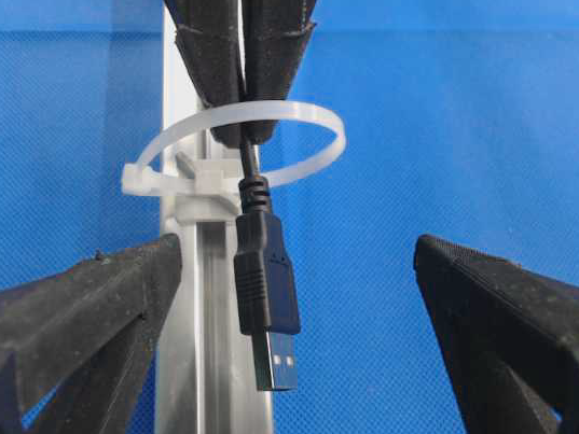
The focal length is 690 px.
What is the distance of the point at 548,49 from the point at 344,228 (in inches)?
4.64

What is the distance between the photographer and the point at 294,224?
0.731 feet

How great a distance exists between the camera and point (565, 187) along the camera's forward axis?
238 mm

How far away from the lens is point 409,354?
0.669 feet

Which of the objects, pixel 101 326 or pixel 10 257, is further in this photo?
pixel 10 257

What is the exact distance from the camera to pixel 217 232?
0.191m

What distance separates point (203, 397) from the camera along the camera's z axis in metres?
0.169

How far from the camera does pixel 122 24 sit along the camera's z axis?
258mm

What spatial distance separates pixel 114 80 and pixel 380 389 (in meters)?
0.141

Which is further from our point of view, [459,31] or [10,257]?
[459,31]

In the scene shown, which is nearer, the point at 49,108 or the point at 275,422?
the point at 275,422

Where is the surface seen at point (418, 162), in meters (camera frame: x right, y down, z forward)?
(0.045, -0.019, 0.239)

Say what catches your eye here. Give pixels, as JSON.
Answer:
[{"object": "wire", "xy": [266, 284]}]

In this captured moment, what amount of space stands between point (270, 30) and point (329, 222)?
0.310ft

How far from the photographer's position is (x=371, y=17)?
270mm

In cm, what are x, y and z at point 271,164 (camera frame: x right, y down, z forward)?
(-0.6, -1.8, 23.3)

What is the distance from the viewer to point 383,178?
0.234m

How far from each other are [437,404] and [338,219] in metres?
0.066
